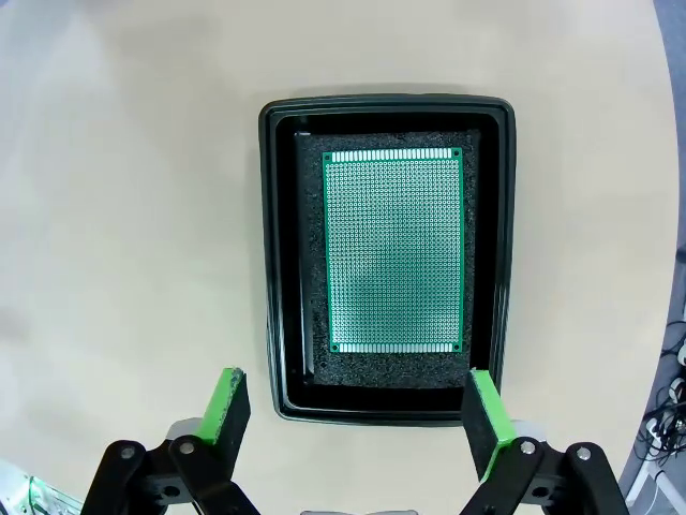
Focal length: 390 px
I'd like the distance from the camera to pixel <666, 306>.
Pixel <666, 306> is at a depth of 21.2 centimetres.

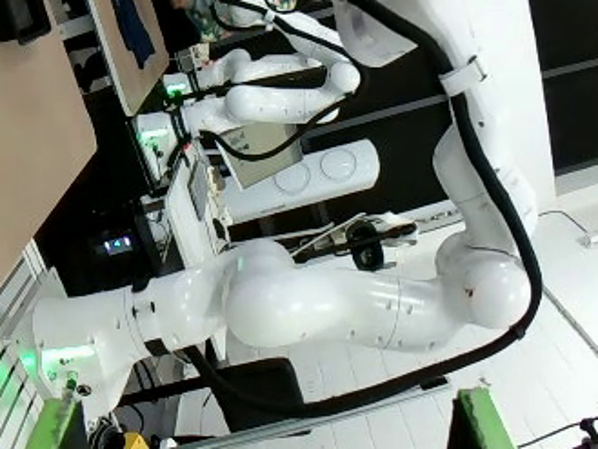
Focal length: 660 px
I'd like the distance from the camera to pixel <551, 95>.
Pixel <551, 95> is at a depth of 503.8 centimetres.

